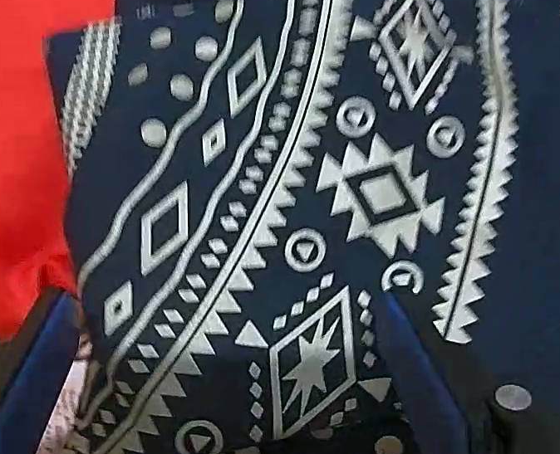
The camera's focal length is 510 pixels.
Tell me the distance from the viewpoint to the point at (435, 5).
a: 31.0 centimetres b: 16.9 centimetres c: 5.1 centimetres d: 9.3 centimetres

b: 16.9 centimetres

Tell me the distance from the viewpoint to the point at (155, 13).
a: 11.7 centimetres b: 5.0 centimetres c: 7.6 centimetres d: 18.0 centimetres

d: 18.0 centimetres

Tell me the distance from the viewpoint to the point at (286, 412).
a: 6.2 centimetres b: 13.2 centimetres

b: 13.2 centimetres

Tell me the distance from the viewpoint to the point at (140, 146).
a: 15.4 centimetres b: 22.6 centimetres

a: 15.4 centimetres

Tell me the distance from the viewpoint to the point at (539, 319).
a: 9.4 centimetres b: 6.5 centimetres c: 19.6 centimetres d: 13.6 centimetres

d: 13.6 centimetres

Tell me the distance from the viewpoint to the point at (142, 31).
a: 17.5 centimetres b: 36.7 centimetres

a: 17.5 centimetres

How far back from the lens is the point at (189, 7)?
a: 12.6 centimetres b: 25.5 centimetres c: 17.9 centimetres d: 8.8 centimetres

c: 17.9 centimetres

need distance the point at (140, 146) to the point at (142, 31)
a: 5.3 centimetres b: 8.0 centimetres

a: 5.3 centimetres

